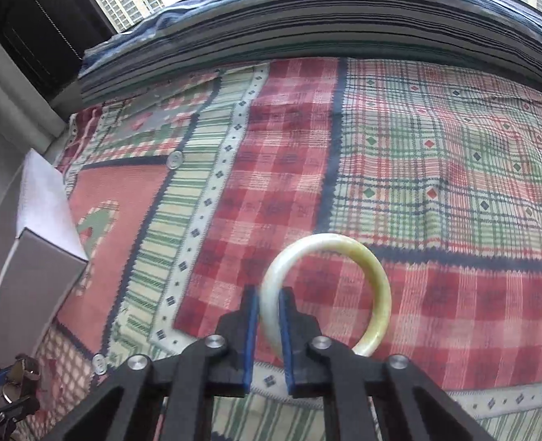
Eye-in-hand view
The surface at (308, 127) is how far from the surface at (119, 248) in mm?
238
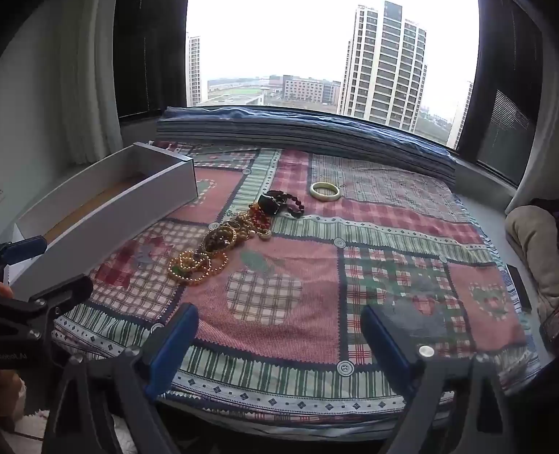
The surface at (238, 62) is how far from the surface at (414, 89) in mm?
730
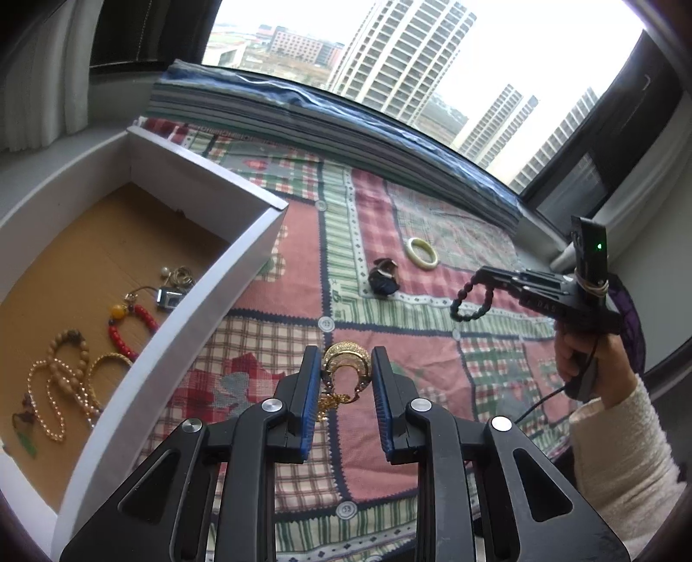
The surface at (318, 100) is how far from the surface at (311, 455) in mm?
692
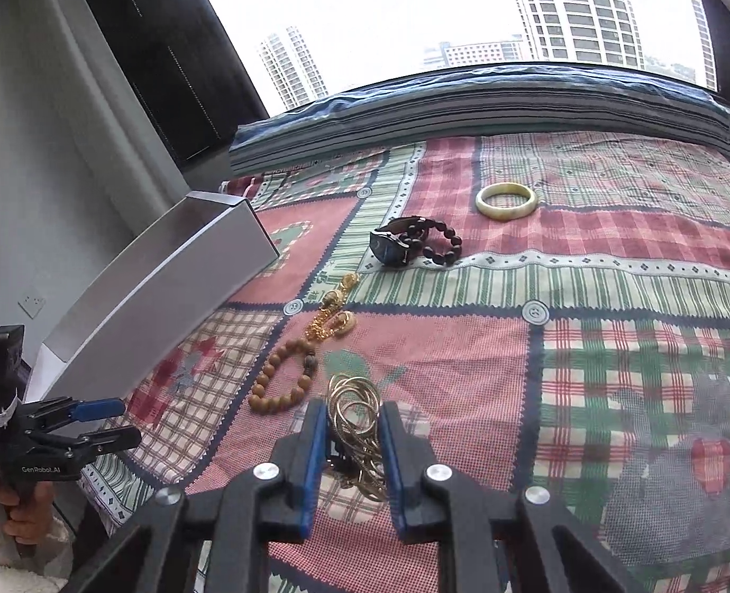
The surface at (541, 161) is how far from the surface at (170, 300) in mm?
553
